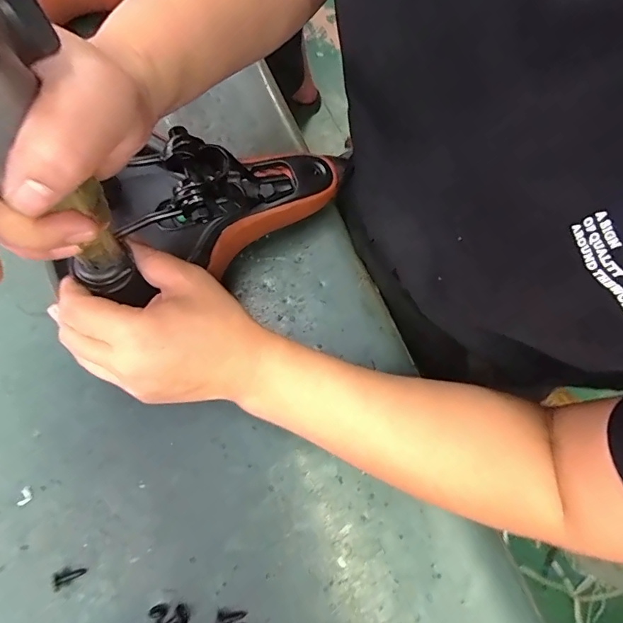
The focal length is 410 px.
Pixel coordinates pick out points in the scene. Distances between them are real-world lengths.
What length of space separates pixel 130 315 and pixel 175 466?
0.146 m

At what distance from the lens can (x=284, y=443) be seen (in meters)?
0.339

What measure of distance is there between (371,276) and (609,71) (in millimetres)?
257

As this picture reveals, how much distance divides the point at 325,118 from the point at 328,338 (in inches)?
48.34

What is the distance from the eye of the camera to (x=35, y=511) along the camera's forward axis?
1.057ft

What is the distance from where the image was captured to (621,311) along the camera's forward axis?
15.9cm

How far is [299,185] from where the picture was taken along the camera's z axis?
0.363m

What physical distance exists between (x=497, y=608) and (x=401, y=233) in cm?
28.4

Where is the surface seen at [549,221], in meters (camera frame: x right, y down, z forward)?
(0.099, -0.038, 0.172)

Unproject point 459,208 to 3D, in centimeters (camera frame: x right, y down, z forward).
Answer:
(8.0, -5.6, 22.4)

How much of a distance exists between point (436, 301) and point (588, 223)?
0.441 ft

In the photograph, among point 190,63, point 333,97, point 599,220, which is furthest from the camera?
point 333,97

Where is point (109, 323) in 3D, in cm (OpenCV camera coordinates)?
(-12.1, 0.7, 24.9)

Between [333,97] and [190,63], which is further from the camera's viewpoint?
[333,97]

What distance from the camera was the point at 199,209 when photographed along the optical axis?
295 millimetres

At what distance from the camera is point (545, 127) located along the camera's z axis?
0.161 m

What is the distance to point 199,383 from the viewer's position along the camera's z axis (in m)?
0.275

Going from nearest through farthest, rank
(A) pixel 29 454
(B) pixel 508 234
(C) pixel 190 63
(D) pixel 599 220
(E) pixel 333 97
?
1. (D) pixel 599 220
2. (B) pixel 508 234
3. (C) pixel 190 63
4. (A) pixel 29 454
5. (E) pixel 333 97

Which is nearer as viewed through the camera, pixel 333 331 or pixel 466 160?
pixel 466 160

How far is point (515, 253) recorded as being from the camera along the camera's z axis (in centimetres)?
19.6

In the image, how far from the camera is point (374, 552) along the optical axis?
316 mm

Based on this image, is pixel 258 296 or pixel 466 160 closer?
pixel 466 160

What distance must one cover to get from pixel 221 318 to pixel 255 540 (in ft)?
0.578
